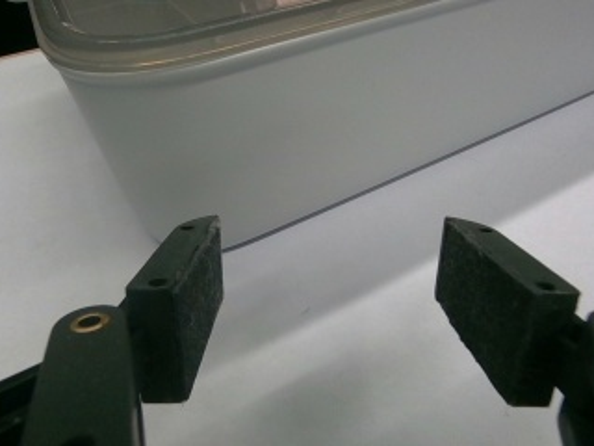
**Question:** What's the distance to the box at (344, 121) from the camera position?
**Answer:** 14.7 centimeters

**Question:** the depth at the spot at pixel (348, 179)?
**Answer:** 16.9 centimeters

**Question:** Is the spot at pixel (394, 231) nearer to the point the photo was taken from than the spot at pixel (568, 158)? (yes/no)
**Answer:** yes

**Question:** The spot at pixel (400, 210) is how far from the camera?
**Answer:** 17.5 centimeters

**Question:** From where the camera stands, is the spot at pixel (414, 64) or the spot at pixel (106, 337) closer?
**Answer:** the spot at pixel (106, 337)

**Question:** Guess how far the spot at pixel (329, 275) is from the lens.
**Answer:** 15.2 centimeters

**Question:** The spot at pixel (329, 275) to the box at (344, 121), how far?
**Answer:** 5.7 centimeters

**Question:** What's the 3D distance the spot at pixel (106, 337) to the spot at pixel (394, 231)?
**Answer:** 12.6 centimeters

